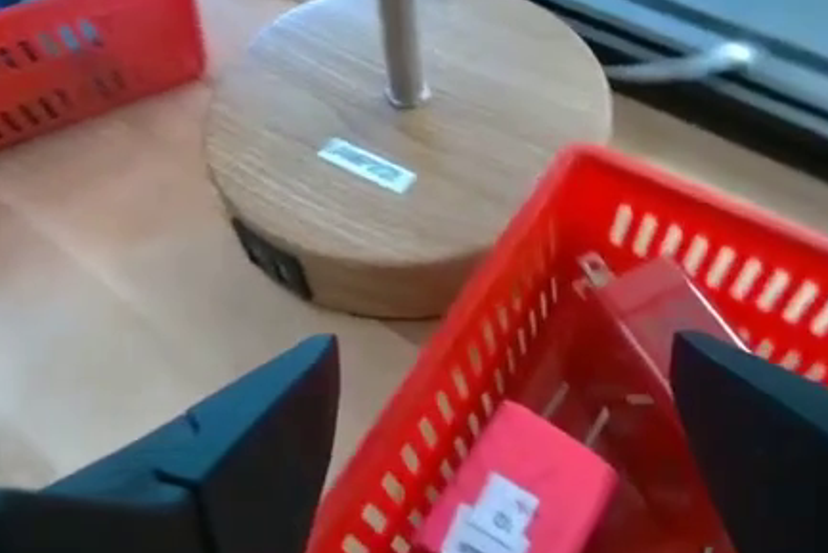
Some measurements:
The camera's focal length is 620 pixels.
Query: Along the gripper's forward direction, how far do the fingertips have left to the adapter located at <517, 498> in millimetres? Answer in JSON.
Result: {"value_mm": 11}
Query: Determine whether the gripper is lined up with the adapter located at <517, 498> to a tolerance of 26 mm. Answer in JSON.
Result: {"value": false}
